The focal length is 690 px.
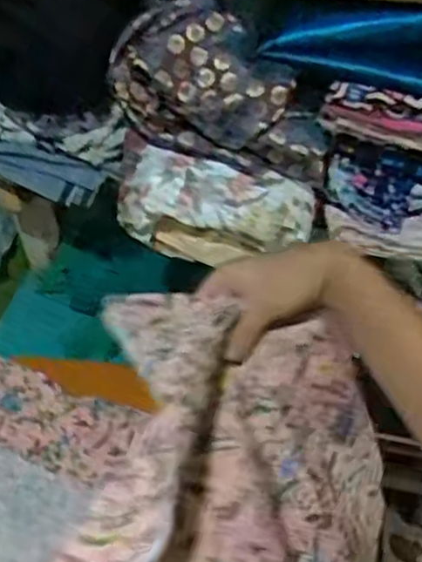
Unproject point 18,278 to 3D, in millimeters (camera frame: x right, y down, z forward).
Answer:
(-306, -1, 1117)

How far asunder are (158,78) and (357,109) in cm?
19.9

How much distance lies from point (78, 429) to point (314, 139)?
0.398 meters

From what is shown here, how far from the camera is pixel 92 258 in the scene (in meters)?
1.087

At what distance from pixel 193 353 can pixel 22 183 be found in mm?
510

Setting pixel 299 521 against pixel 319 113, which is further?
pixel 319 113

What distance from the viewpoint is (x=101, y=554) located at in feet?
1.142

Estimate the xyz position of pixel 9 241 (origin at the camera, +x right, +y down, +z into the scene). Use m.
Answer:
(-0.312, -0.057, 1.094)

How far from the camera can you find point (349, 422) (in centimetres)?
55.7

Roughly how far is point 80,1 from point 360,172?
0.329 m

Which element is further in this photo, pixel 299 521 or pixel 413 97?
pixel 413 97

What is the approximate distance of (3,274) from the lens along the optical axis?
44.07 inches

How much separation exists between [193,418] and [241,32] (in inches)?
17.45

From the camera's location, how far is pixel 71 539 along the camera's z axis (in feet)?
1.196

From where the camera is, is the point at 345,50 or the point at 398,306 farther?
the point at 345,50

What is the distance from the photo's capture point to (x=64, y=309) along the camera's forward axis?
43.40 inches

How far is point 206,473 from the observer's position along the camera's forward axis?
1.412ft

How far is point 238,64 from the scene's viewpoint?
0.699 m

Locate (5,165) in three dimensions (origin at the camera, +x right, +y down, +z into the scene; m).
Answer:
(-0.246, -0.135, 0.859)

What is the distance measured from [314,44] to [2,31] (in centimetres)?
32.8

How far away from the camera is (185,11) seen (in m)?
0.699
